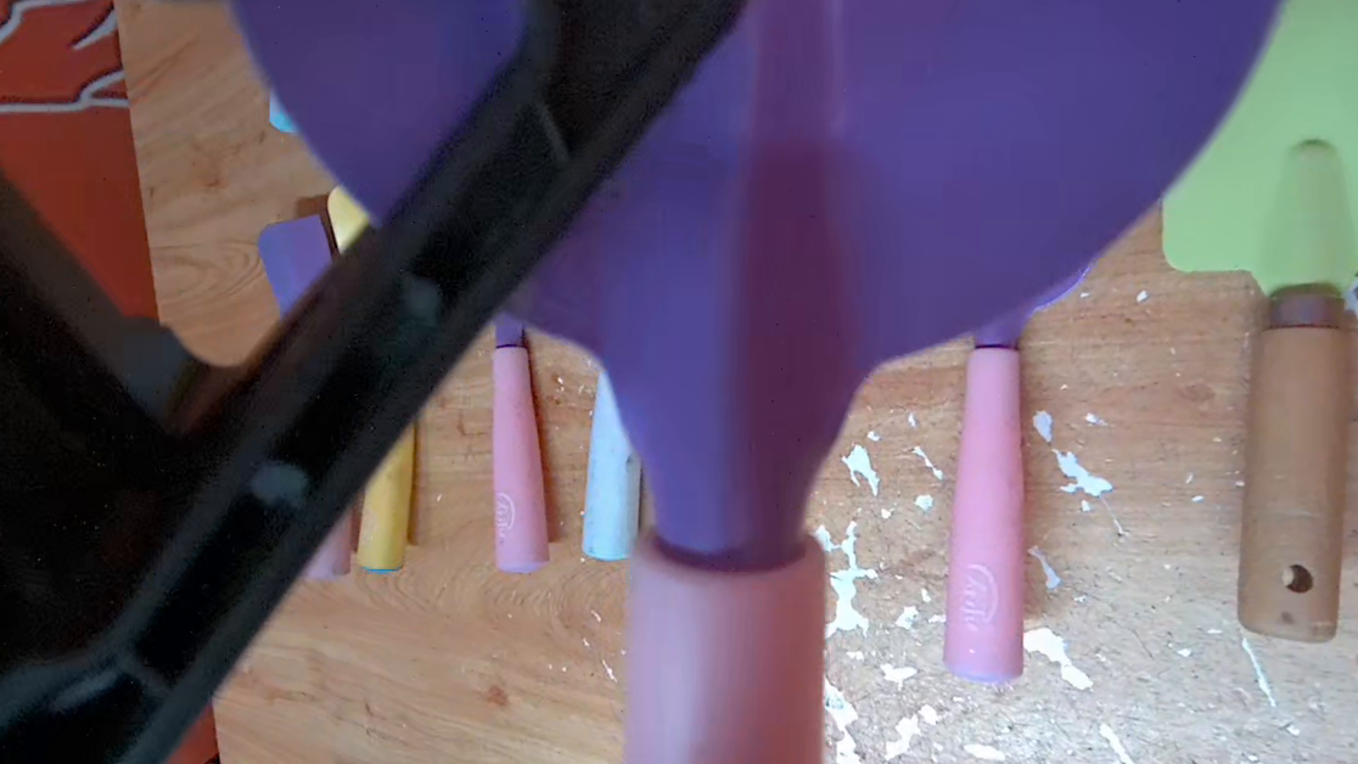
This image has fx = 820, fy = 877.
Along its longest axis, how long is the brown handle at pixel (1295, 470)? (in cm) Reply in plain English.
Measured end to end, the brown handle at pixel (1295, 470) is approximately 8.8 cm.
which one closer to camera, the brown handle at pixel (1295, 470) or the yellow handle at pixel (386, 551)? Reply in plain English.
The brown handle at pixel (1295, 470) and the yellow handle at pixel (386, 551) differ in depth, and the closer of them is the brown handle.
